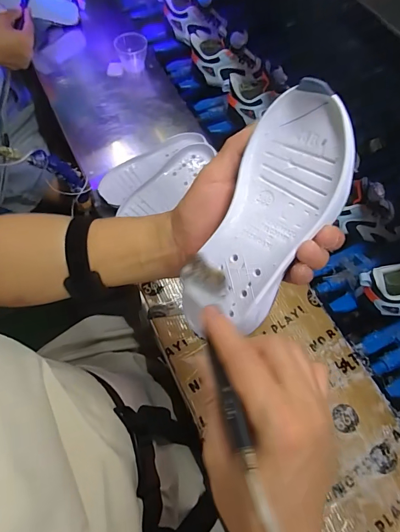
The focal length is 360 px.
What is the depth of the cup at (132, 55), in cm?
74.5
